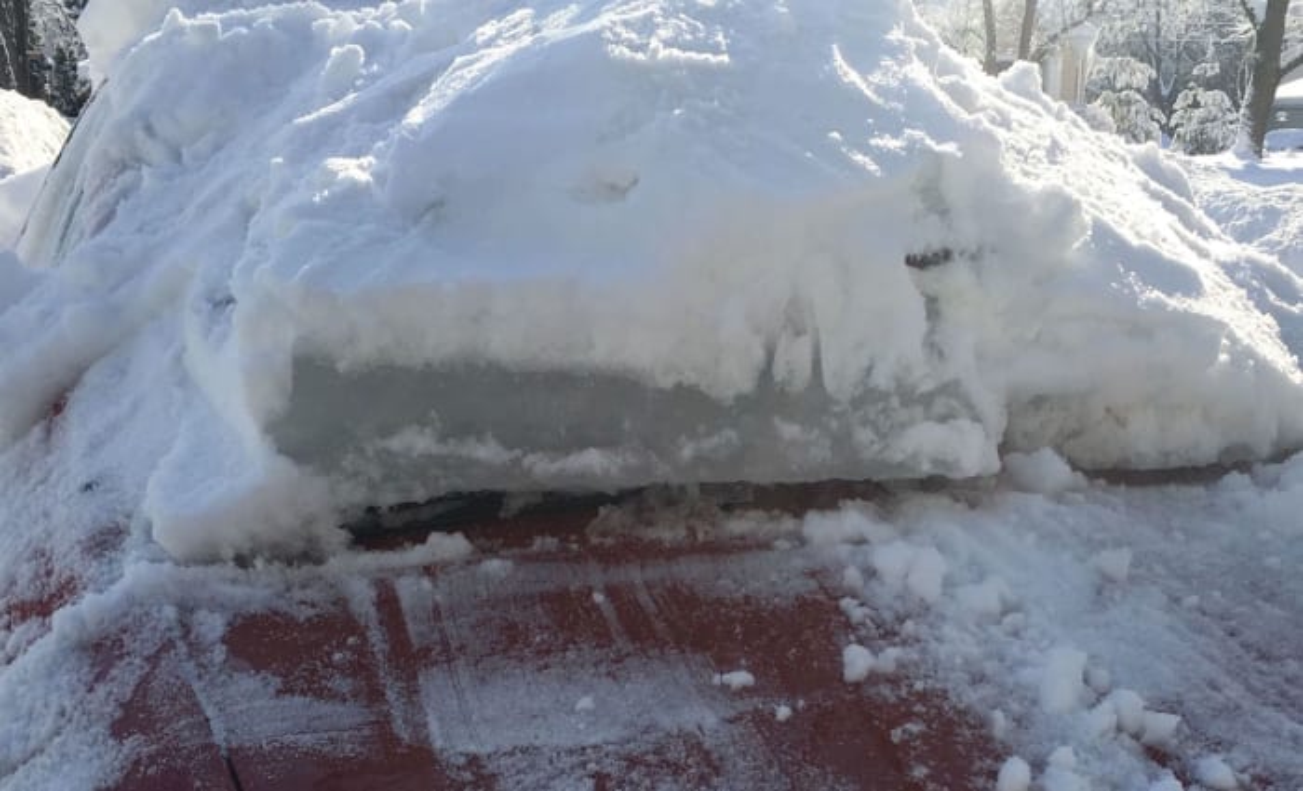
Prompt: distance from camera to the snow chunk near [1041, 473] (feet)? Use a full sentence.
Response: The camera sees the snow chunk near [1041, 473] at a depth of 6.1 ft.

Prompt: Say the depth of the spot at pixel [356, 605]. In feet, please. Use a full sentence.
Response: The distance from the camera to the spot at pixel [356, 605] comes out to 5.5 ft.

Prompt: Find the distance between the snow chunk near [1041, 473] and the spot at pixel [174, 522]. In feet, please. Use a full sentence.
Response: The actual distance between the snow chunk near [1041, 473] and the spot at pixel [174, 522] is close to 3.0 ft.

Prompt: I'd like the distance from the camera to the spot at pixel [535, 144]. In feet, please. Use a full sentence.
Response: Along the camera's viewing axis, the spot at pixel [535, 144] is 6.0 ft out.

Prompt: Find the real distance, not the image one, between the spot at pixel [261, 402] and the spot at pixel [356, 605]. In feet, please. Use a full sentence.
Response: The distance of the spot at pixel [261, 402] from the spot at pixel [356, 605] is about 0.7 ft.

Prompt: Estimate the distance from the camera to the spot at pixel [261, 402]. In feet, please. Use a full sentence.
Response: The depth of the spot at pixel [261, 402] is 5.6 ft.

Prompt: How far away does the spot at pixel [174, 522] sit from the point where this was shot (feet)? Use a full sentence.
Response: The camera is separated from the spot at pixel [174, 522] by 5.6 ft.

